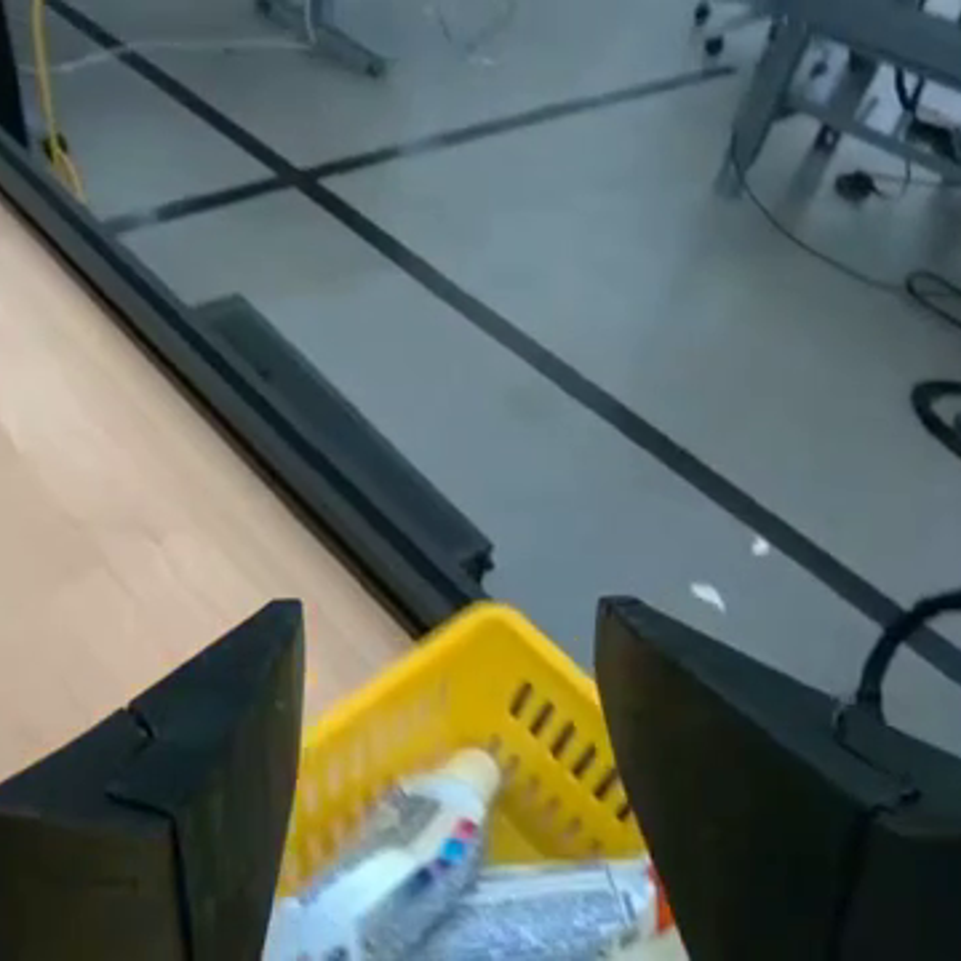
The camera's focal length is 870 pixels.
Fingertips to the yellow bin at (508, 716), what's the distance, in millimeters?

118

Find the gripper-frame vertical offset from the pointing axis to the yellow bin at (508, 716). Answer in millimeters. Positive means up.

-75

